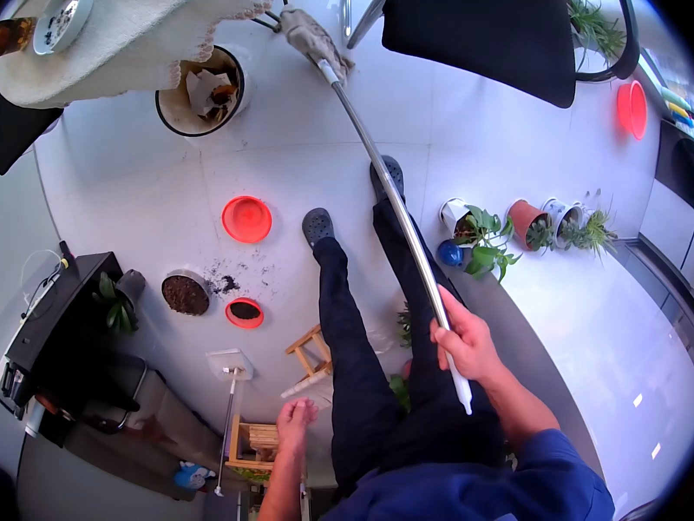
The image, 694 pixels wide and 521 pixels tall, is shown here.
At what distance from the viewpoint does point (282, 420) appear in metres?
0.472

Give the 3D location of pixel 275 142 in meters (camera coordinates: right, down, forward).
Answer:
(-0.228, -0.380, 0.779)

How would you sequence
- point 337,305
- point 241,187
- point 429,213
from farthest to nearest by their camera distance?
1. point 429,213
2. point 241,187
3. point 337,305

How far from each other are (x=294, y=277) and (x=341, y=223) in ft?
0.971

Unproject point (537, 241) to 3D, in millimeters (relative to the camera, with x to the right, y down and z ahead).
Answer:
(758, -71, 858)

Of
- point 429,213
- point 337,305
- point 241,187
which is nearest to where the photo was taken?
point 337,305

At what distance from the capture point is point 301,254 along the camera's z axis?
1.000 metres

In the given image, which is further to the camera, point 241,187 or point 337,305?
point 241,187

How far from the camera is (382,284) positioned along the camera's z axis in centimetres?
111.3

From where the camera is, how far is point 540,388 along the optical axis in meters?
0.589

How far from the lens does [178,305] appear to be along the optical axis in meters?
0.941

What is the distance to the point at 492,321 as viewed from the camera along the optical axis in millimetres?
819

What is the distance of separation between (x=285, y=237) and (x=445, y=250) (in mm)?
621

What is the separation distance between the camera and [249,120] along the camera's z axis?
0.716 m

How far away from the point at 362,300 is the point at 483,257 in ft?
1.908

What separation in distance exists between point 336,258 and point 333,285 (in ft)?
0.395

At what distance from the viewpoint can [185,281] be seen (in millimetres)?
941

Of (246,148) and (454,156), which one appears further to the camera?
(454,156)

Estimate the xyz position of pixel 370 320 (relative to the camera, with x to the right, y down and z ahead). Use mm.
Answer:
(109, 273, 1203)

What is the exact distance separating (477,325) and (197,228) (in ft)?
3.152

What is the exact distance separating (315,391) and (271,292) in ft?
1.568

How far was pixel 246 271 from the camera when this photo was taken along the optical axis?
1.026 metres

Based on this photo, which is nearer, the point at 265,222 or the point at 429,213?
the point at 265,222
